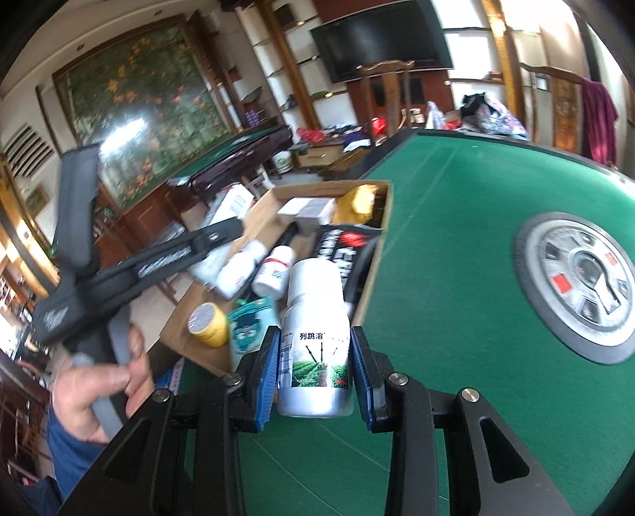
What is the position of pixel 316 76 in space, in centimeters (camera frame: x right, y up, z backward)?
(1.2, 211.9, -208.7)

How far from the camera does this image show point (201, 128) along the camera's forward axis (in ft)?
8.149

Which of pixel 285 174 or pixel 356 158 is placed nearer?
pixel 356 158

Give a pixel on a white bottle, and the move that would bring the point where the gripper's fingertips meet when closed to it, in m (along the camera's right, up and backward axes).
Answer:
[316,337], offset (-0.001, 0.008, 0.030)

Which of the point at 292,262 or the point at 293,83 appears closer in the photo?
the point at 292,262

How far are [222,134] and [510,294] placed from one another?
342.7cm

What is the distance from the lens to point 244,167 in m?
1.517

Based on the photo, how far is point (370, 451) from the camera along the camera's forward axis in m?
0.138

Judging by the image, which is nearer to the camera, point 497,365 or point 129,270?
point 129,270

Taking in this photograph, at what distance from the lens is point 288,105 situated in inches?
98.09

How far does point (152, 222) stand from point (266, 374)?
2.931 meters

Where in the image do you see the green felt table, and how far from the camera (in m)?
(457, 222), 0.277 m

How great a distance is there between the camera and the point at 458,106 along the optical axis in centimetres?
150.4

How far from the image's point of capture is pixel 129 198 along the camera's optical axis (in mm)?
2095

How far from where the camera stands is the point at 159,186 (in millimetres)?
2237

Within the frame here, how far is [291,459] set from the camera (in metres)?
0.149

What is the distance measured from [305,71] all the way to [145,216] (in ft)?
7.990

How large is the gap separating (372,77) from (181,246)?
251.8 cm

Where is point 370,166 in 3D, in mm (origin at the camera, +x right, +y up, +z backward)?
(114, 211, -465)
